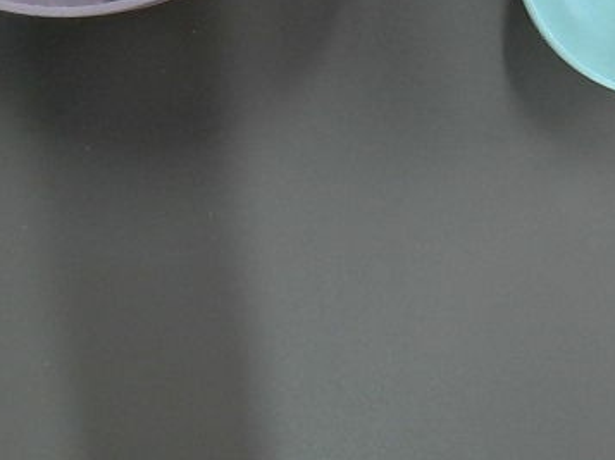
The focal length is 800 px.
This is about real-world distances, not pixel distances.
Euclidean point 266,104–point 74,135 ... 9.3 cm
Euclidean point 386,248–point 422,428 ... 9.2 cm
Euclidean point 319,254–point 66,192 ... 12.5 cm
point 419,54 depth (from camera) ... 37.8 cm
